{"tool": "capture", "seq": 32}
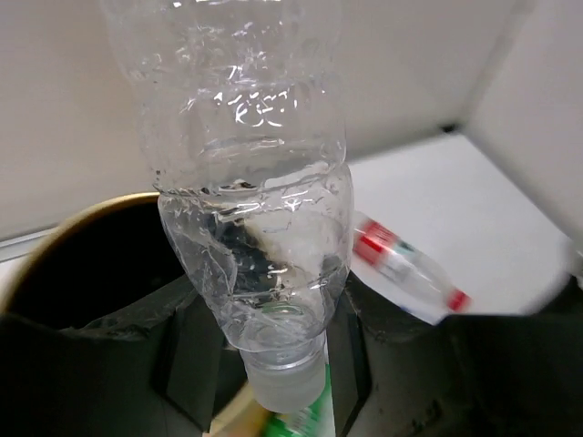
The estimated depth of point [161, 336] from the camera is 73 millimeters.
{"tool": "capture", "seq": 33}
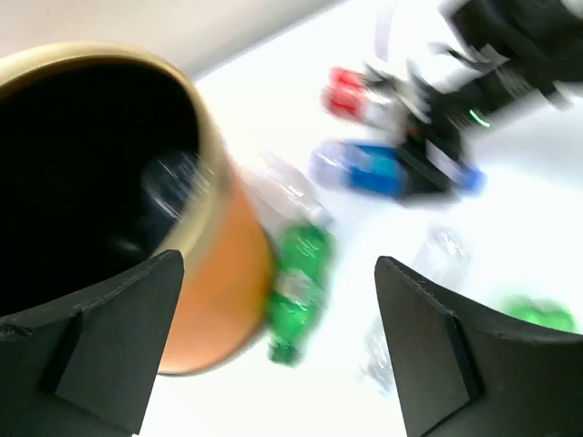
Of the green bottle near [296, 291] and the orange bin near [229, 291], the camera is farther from the green bottle.
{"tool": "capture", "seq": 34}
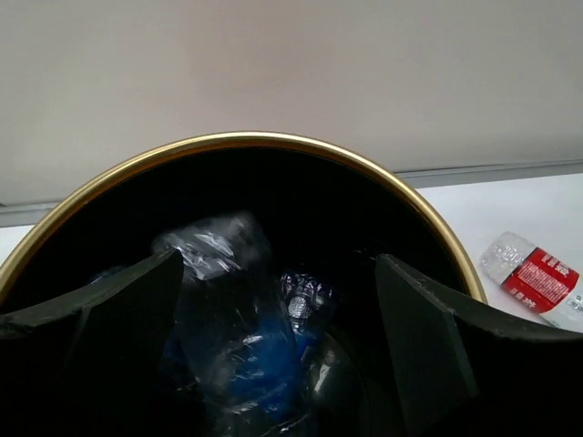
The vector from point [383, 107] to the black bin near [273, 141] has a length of 319 millimeters.
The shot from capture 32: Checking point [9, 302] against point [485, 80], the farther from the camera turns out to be point [485, 80].
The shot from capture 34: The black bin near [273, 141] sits 219 millimeters from the camera.
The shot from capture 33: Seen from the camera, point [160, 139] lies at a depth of 339 millimeters.
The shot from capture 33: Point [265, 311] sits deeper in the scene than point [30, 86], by 120 millimeters.
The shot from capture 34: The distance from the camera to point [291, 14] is 377 millimeters.
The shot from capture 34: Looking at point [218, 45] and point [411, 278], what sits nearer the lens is point [411, 278].
